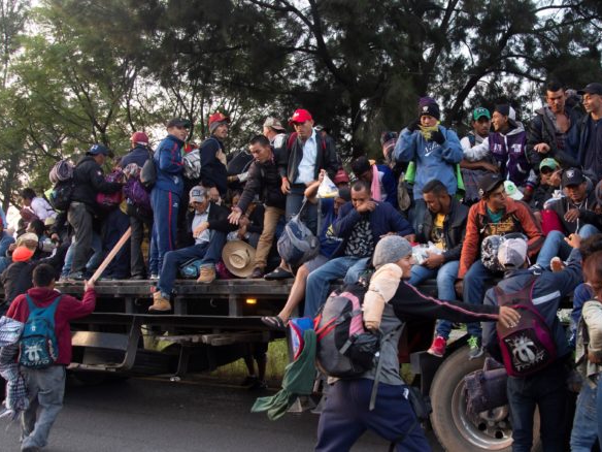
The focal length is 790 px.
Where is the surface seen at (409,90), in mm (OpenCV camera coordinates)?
(1615, -2014, 11580)

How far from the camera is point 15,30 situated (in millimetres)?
35685

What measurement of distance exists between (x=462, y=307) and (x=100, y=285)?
492 centimetres

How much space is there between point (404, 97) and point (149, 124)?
11.5 metres

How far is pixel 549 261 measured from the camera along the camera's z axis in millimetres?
5525

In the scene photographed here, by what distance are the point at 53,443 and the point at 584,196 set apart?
203 inches

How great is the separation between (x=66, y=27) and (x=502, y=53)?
1042 cm

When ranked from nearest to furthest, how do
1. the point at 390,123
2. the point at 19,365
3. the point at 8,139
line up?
the point at 19,365
the point at 390,123
the point at 8,139

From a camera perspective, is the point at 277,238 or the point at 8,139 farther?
the point at 8,139

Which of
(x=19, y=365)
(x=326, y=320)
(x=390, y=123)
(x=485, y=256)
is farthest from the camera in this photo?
(x=390, y=123)

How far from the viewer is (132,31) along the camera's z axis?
12.7 m

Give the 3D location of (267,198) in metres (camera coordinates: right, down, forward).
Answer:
(-0.34, -0.28, 8.12)

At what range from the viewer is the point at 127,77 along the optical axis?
15.7 meters

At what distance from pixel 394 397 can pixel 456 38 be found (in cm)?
973

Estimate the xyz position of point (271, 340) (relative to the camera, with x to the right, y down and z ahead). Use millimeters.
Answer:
(-277, 1095, 7618)

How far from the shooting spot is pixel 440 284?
5888 millimetres

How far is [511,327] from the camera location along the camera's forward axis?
455 cm

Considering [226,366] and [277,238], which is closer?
[277,238]

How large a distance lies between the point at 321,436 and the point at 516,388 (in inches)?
49.5

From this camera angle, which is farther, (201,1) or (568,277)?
(201,1)

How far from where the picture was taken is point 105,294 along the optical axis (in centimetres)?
846

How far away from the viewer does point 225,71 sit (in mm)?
13442

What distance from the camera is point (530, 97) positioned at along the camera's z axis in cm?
1312
